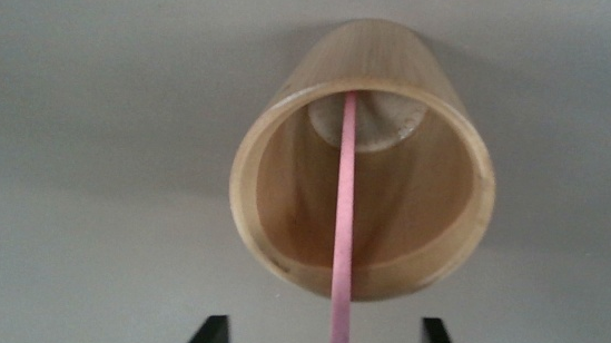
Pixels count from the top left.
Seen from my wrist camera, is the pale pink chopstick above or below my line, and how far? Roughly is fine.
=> About 0.04 meters up.
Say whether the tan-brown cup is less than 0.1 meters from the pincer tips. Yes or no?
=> Yes
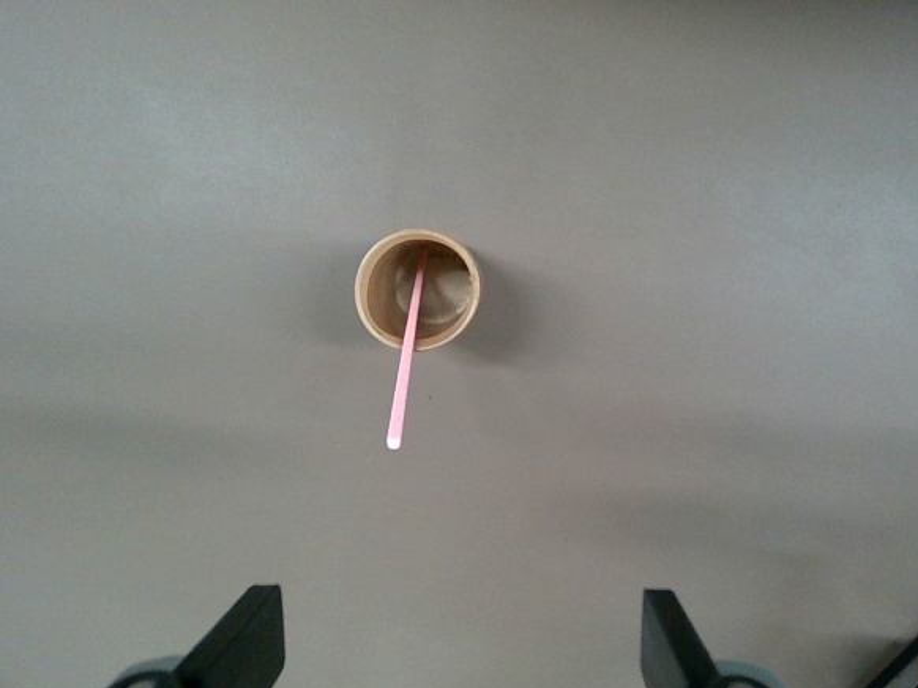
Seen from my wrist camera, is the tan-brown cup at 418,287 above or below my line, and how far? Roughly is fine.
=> About 0.09 meters up.
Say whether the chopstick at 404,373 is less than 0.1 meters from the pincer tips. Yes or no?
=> No
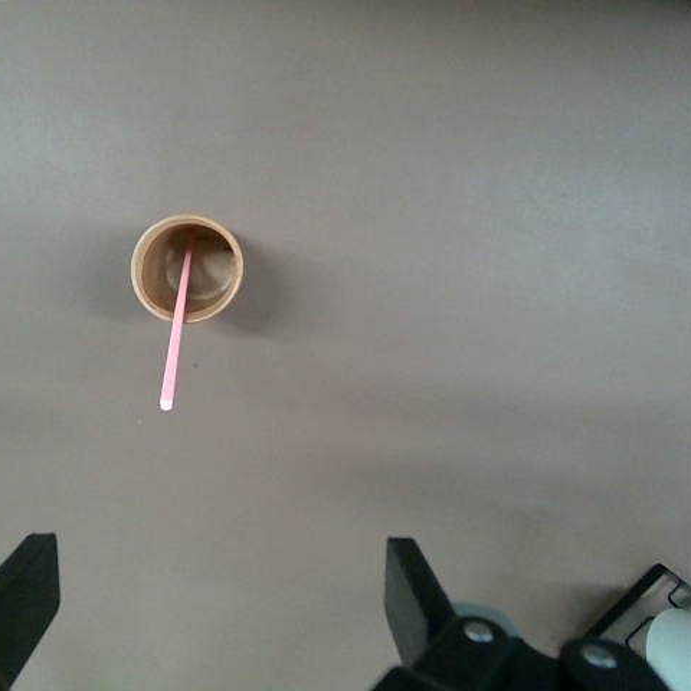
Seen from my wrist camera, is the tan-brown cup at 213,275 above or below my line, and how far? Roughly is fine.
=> About 0.09 meters up.
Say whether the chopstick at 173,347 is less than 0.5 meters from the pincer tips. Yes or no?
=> Yes
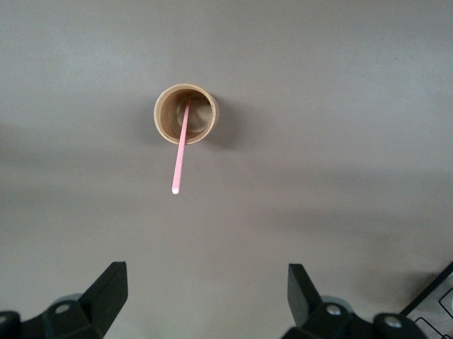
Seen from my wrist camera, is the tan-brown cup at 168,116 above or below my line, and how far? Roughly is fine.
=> About 0.11 meters up.
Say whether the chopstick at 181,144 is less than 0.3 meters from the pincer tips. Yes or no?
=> Yes
